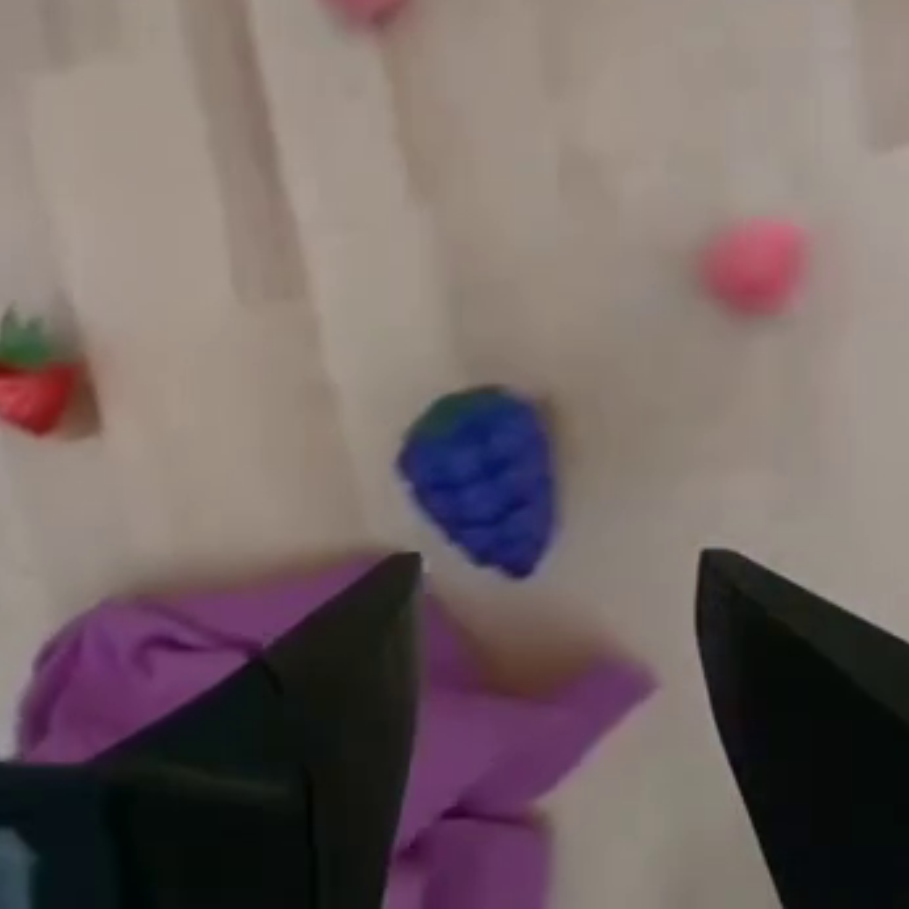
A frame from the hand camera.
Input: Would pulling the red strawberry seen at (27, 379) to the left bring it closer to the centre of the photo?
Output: No
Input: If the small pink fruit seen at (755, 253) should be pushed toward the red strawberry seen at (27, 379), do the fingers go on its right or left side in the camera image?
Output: Right
